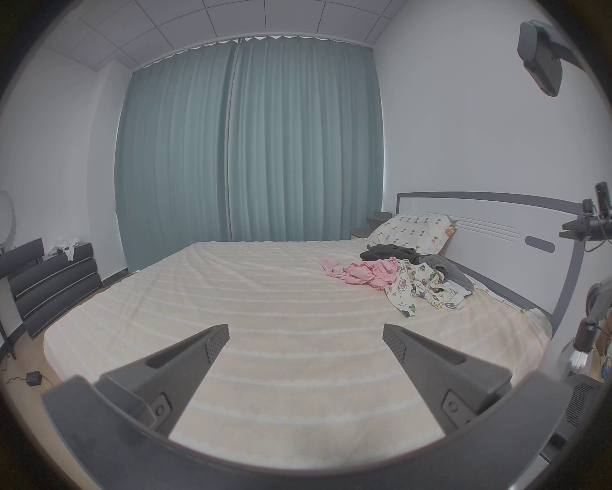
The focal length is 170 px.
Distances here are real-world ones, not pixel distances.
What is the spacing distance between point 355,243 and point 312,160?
943mm

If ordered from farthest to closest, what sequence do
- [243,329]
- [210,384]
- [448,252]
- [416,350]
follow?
[448,252] → [243,329] → [210,384] → [416,350]

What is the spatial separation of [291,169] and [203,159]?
0.912 metres

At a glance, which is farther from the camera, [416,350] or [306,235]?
[306,235]

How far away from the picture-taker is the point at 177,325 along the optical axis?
1.318 feet

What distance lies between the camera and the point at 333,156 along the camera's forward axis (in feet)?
5.193

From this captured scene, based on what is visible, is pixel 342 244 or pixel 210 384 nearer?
pixel 210 384

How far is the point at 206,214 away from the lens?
152.7 cm

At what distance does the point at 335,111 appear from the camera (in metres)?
1.454

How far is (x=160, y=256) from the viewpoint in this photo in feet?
5.132

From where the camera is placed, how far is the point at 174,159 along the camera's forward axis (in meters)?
1.358

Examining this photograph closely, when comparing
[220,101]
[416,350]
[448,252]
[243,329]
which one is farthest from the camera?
[220,101]

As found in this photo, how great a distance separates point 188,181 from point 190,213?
334 mm

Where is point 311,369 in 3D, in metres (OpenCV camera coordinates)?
(0.014, 0.273, 0.308)

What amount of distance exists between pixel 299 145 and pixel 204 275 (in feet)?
4.721

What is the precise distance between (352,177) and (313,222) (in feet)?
2.199

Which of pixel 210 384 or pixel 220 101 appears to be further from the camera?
pixel 220 101

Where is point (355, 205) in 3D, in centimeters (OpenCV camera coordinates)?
(58.0, -45.0, 182.0)

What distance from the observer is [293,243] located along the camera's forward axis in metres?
1.395

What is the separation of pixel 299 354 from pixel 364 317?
23.5 centimetres

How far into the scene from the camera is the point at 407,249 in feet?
2.503

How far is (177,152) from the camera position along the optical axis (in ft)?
4.413

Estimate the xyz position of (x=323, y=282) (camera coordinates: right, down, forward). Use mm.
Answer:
(82, 166, 715)
